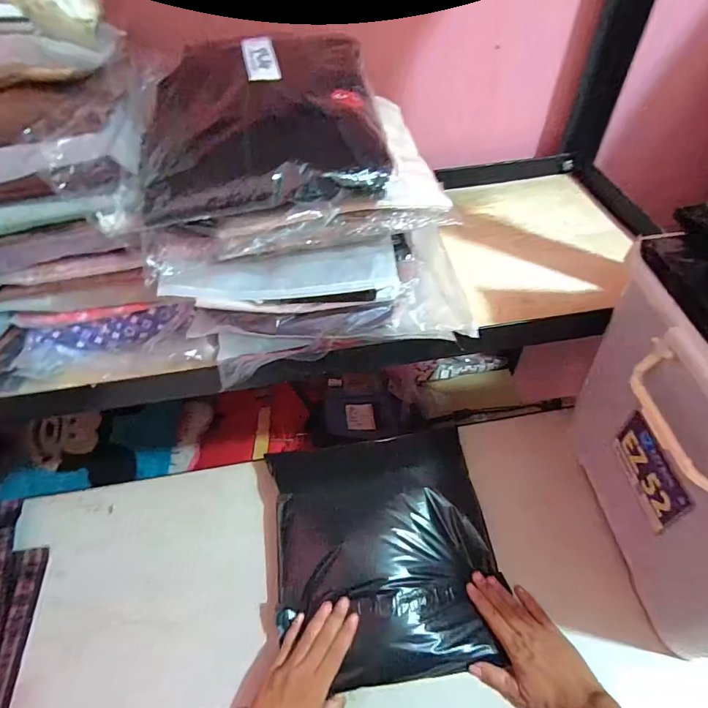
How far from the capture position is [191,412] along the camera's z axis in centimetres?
111.9

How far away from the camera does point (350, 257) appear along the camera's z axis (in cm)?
45.4

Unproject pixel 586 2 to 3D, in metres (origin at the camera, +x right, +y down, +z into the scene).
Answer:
(0.340, -0.512, 0.623)

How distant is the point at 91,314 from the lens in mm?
543

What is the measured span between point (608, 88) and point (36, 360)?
2.991 ft

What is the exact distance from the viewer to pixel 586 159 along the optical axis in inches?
29.39

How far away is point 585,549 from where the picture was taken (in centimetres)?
55.3

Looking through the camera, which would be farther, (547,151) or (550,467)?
(547,151)

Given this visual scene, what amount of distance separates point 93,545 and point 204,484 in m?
0.16

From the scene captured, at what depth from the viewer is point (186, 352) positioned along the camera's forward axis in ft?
1.74

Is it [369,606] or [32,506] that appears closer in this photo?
[369,606]

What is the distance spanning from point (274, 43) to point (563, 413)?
1.973 feet

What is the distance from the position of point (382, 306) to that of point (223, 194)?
0.719ft

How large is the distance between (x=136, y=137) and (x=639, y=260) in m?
0.52

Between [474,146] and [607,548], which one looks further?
[474,146]

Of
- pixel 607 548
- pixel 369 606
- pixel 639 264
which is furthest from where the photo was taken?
pixel 607 548

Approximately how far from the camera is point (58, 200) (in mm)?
379

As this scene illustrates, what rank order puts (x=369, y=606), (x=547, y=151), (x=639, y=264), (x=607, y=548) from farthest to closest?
(x=547, y=151)
(x=607, y=548)
(x=369, y=606)
(x=639, y=264)

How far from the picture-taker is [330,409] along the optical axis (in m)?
1.18

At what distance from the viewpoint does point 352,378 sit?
4.016ft

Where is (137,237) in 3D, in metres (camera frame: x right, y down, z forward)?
(-0.209, -0.112, 0.412)

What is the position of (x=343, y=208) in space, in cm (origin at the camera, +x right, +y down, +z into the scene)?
(-1.0, -14.2, 41.7)

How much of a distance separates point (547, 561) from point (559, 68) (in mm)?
750
